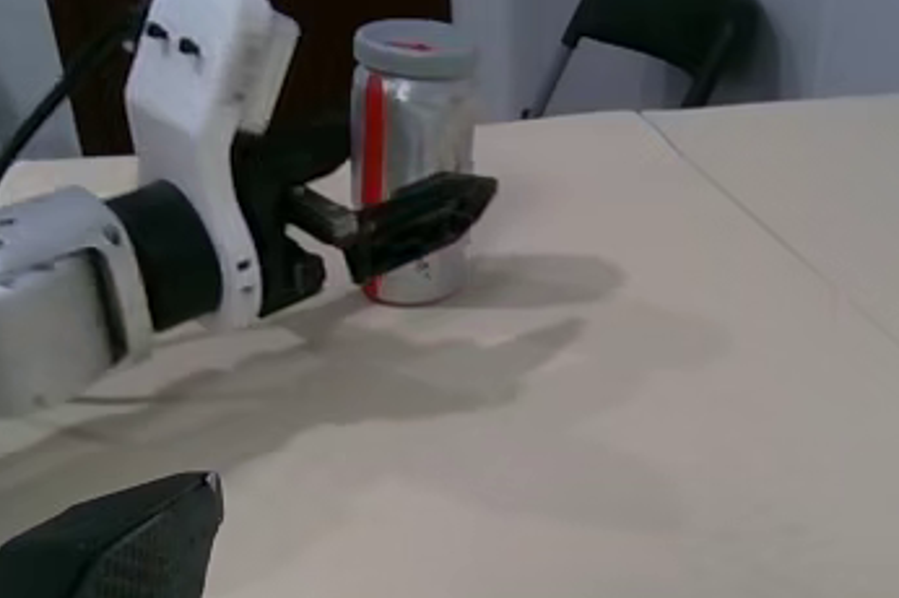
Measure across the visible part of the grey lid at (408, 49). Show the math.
Real size ≈ 4.8 cm
Edge pixels: (354, 49), (474, 49)
Size in pixels = 474 - 354 = 120 px
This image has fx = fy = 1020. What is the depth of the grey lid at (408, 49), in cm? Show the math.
Depth = focal length · real size / size in pixels = 1020 · 4.8 / 120 = 40.8 cm
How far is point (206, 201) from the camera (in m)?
0.332
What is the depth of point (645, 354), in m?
0.422
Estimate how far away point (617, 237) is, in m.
0.522
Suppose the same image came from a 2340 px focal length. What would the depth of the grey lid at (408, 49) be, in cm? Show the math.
Depth = focal length · real size / size in pixels = 2340 · 4.8 / 120 = 93.6 cm
